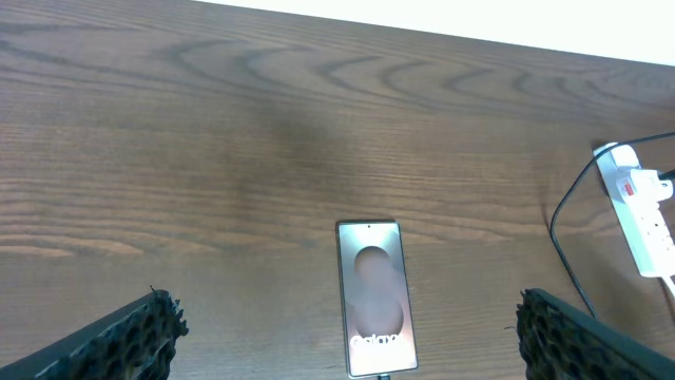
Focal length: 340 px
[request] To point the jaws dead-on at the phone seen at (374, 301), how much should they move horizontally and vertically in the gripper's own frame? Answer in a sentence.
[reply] The gripper should go 38 mm to the right and 203 mm down.
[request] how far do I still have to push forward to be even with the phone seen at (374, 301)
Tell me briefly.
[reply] 213 mm ahead.
